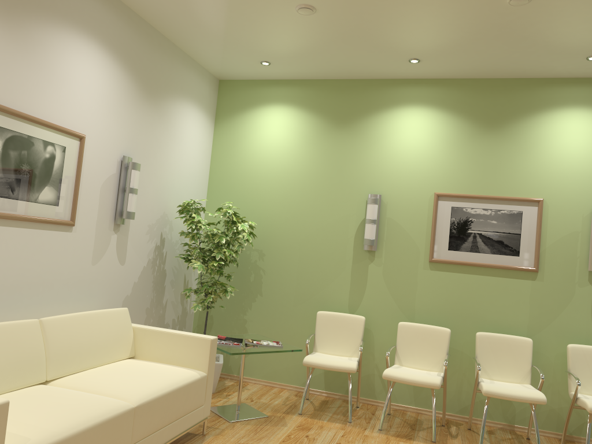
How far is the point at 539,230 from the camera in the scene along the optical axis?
482 cm

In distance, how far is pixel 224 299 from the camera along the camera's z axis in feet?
18.7

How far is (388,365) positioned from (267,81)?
330 centimetres

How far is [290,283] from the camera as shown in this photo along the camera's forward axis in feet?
18.1

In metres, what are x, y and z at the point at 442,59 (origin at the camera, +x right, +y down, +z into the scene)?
(1.36, -1.50, 4.75)

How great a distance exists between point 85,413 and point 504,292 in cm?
381

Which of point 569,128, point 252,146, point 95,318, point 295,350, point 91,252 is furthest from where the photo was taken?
point 252,146

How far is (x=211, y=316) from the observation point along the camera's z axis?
18.8ft

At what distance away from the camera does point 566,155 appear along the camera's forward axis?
4830 mm

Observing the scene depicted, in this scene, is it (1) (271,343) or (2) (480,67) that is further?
(2) (480,67)

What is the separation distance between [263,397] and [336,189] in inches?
87.9

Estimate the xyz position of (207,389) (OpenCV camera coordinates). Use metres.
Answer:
(-0.66, 1.27, 3.86)

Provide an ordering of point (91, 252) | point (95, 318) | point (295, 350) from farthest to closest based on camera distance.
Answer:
point (295, 350) → point (91, 252) → point (95, 318)

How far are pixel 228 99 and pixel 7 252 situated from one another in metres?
3.24

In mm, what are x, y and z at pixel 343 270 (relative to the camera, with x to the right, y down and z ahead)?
(498, 504, 5348)

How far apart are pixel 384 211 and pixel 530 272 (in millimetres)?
1497

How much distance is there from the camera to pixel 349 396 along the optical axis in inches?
181

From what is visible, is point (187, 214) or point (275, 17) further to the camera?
point (187, 214)

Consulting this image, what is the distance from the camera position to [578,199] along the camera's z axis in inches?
188

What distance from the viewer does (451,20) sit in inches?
156

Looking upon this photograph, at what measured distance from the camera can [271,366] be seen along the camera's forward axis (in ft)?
18.0

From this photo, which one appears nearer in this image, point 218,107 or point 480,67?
point 480,67

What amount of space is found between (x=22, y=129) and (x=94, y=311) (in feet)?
4.39
